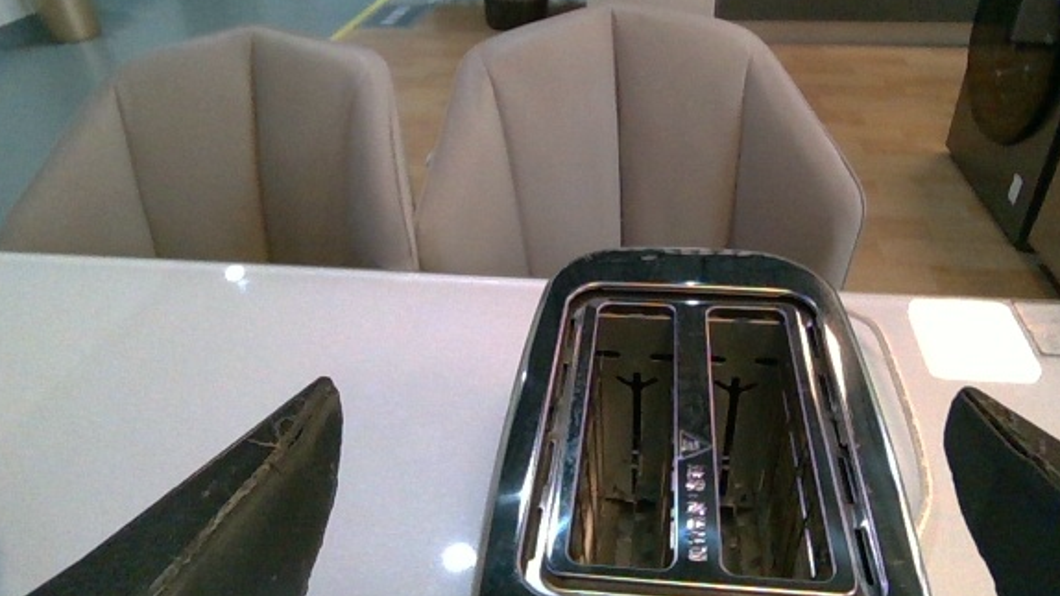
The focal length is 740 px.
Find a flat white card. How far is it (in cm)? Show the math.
Location: (968, 336)
Edge pixels: (917, 338), (1030, 343)
Apparent size = √((1030 − 917)² + (343 − 338)²) = 113 px
Real size ≈ 9.5 cm
Distance from the camera = focal length × real size / apparent size = 740 × 9.5 / 113 = 62.2 cm
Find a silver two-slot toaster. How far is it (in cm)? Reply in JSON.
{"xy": [702, 467], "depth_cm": 27.6}
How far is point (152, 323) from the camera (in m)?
0.68
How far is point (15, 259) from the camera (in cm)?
78.0
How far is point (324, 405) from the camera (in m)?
0.09
